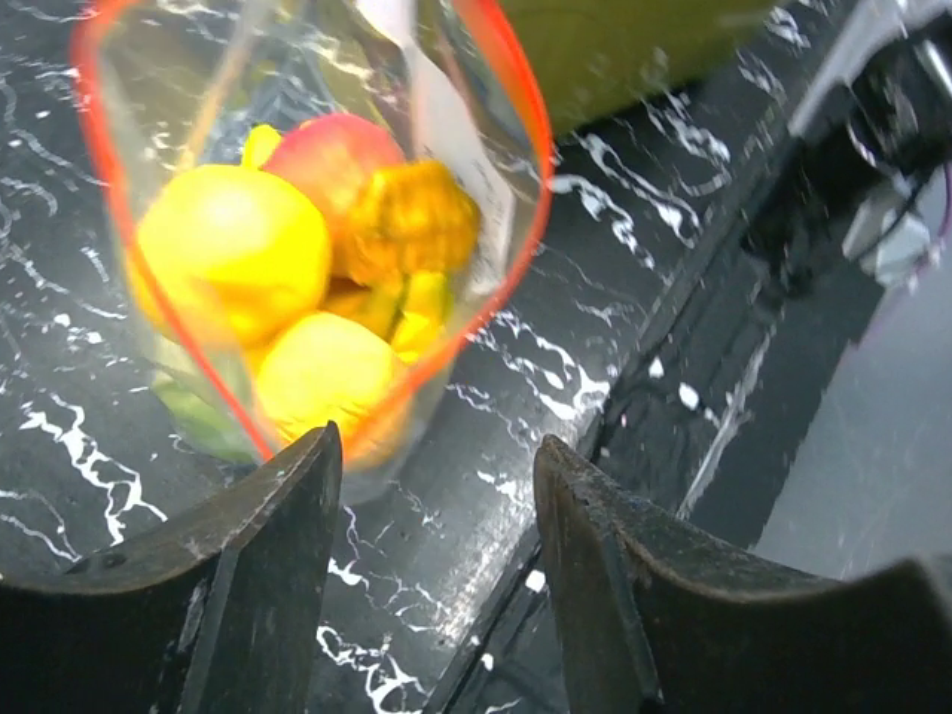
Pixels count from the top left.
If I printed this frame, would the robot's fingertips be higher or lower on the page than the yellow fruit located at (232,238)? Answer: Lower.
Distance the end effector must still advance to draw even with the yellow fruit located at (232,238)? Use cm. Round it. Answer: 9 cm.
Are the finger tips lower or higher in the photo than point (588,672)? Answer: Higher.
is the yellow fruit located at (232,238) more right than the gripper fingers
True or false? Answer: False.
